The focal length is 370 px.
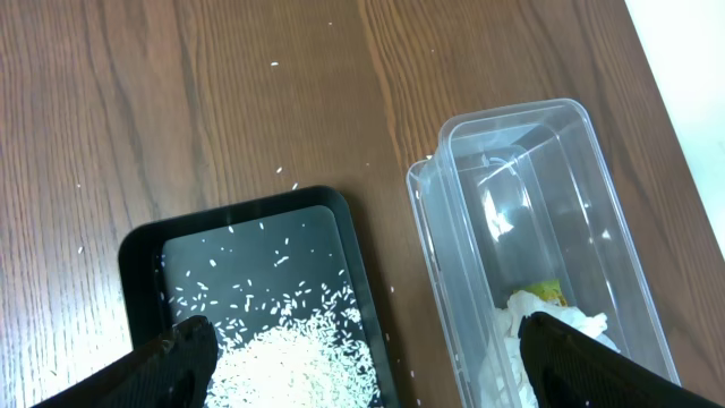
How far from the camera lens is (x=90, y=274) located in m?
0.313

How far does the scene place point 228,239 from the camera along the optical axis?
33.4 cm

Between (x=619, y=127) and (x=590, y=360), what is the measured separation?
0.462 m

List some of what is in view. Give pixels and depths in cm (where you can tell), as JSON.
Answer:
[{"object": "clear tub", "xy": [589, 204]}, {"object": "rice", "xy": [293, 368], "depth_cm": 32.2}, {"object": "black tray", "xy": [143, 255], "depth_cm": 30.8}, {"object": "tissue", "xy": [522, 307]}]

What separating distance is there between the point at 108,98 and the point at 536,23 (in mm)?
474

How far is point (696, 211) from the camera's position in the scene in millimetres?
425

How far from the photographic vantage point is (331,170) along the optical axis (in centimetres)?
36.4

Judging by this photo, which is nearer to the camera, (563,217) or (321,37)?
(563,217)

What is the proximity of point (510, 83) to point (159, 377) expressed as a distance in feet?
1.433

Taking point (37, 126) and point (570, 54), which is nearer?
point (37, 126)

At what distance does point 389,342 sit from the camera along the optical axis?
0.341 metres

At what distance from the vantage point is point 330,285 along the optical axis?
341 millimetres

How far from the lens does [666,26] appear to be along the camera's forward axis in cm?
43.0

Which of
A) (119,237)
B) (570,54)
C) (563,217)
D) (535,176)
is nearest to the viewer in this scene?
(119,237)

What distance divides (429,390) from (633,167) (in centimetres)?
34.2

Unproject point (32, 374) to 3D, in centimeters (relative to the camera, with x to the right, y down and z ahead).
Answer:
(-26.7, 13.7, 29.3)

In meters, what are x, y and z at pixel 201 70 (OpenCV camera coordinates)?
(-0.162, -0.132, 0.361)

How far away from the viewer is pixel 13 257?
30.6 centimetres
